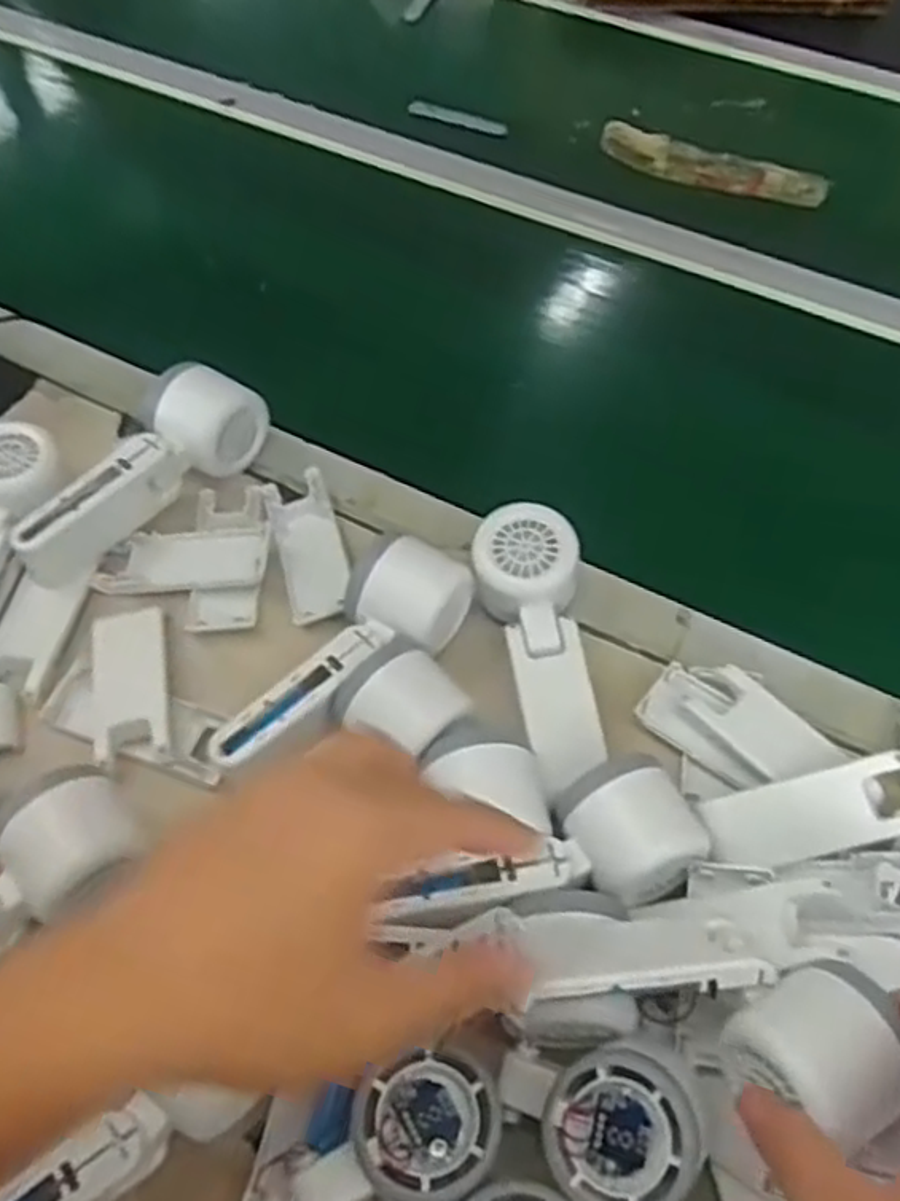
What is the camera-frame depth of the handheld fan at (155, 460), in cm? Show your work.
Edge pixels: (240, 383), (43, 584)
True size parallel to the image plane ~ 16.8 cm
Size in the image = sqrt((240 - 43)**2 + (584 - 383)**2) = 281 px
Focal length ~ 960 px
Distance = focal length * true size / size in the image = 960 * 16.8 / 281 = 57.4 cm
